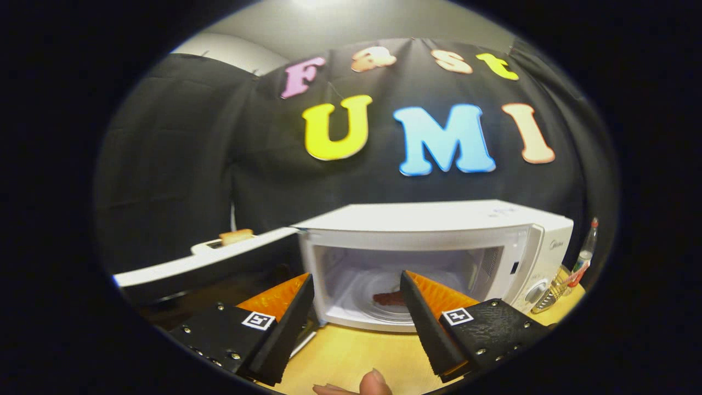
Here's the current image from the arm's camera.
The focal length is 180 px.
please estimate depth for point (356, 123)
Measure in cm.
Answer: 63.9
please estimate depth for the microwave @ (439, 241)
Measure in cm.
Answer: 17.9
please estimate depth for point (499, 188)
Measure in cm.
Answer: 44.9
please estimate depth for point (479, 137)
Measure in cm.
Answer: 47.2
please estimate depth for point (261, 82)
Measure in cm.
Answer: 78.1
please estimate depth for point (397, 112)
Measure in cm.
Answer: 58.1
